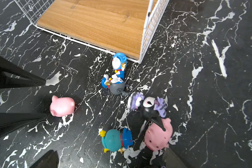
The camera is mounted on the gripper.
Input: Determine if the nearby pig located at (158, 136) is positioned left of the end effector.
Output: no
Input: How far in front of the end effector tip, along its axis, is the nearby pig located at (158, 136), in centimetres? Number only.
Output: 5.3
